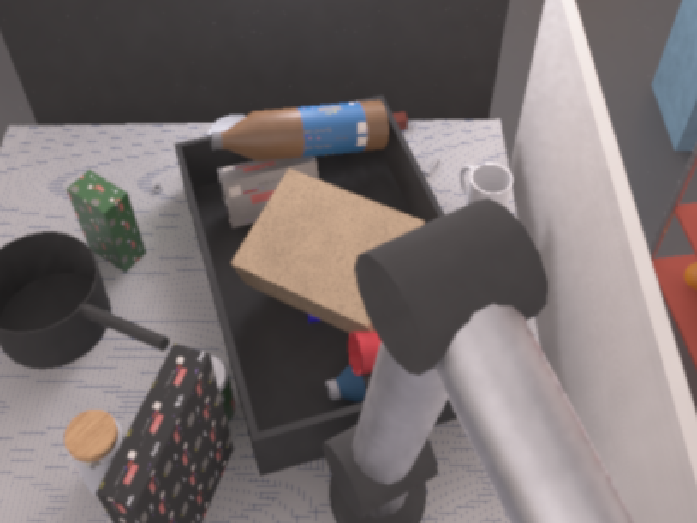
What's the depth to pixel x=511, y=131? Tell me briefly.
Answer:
I'd say 2.62 m.
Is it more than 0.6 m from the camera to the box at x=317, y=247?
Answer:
Yes
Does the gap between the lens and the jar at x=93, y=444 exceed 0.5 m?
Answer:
Yes
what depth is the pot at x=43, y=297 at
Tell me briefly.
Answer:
1.45 m from the camera.
